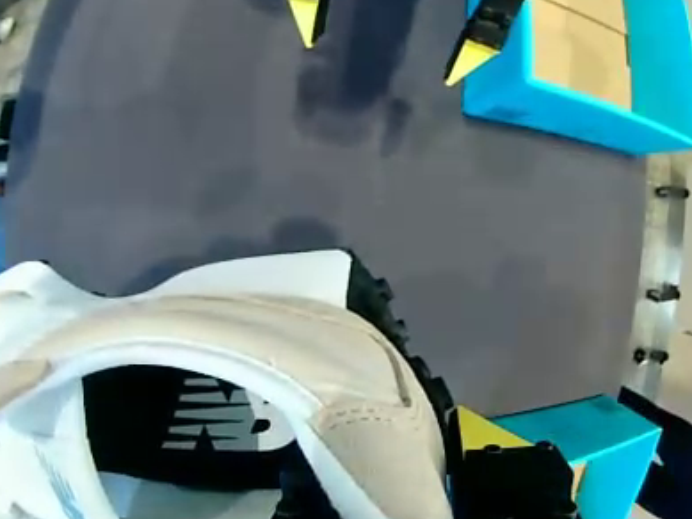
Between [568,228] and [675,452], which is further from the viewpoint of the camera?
[675,452]

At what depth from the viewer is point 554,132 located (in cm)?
42.0

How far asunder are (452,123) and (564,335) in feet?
1.105

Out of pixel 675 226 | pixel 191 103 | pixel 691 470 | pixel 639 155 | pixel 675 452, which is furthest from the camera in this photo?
pixel 675 226

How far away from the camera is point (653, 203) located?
1.294 meters

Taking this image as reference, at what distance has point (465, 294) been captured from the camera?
441mm

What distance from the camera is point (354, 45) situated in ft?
1.282

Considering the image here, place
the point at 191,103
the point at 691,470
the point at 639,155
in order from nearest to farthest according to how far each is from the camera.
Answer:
the point at 191,103 → the point at 639,155 → the point at 691,470

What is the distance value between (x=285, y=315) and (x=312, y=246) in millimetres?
324

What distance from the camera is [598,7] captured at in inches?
15.62

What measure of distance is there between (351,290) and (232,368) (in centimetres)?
5.4

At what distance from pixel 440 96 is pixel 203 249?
1.066 ft

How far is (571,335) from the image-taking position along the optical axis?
0.466 m

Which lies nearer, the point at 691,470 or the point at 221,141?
the point at 221,141

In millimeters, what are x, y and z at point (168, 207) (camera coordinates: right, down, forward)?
(-208, -60, 396)

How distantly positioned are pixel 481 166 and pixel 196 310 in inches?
16.05

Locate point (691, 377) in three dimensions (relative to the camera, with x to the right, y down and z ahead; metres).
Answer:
(1.555, 0.556, 1.113)

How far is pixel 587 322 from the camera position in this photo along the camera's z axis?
46.6 centimetres

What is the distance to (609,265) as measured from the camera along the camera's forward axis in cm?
45.8

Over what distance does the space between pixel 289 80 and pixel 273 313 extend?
1.213ft

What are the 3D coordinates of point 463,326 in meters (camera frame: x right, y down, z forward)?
(0.145, 0.084, 0.446)

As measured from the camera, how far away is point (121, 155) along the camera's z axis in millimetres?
382
